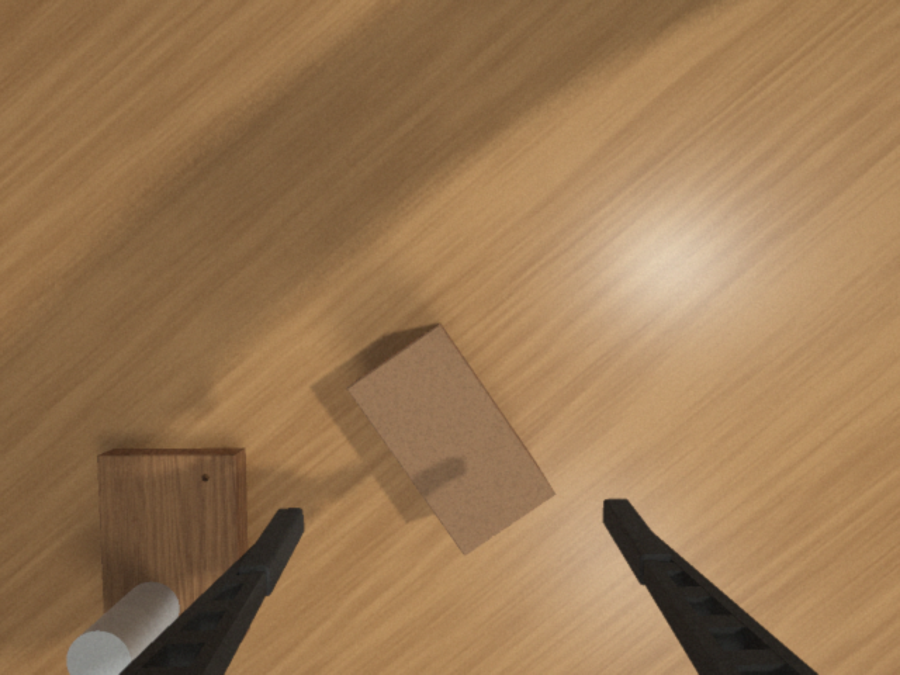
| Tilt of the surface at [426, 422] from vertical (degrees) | 90° |
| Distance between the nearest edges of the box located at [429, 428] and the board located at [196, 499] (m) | 0.081m |
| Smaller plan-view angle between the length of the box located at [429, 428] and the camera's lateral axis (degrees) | 56° |
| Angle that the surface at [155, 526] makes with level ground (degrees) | 0° |
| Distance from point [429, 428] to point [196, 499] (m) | 0.143m |
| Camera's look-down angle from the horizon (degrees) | 87° |
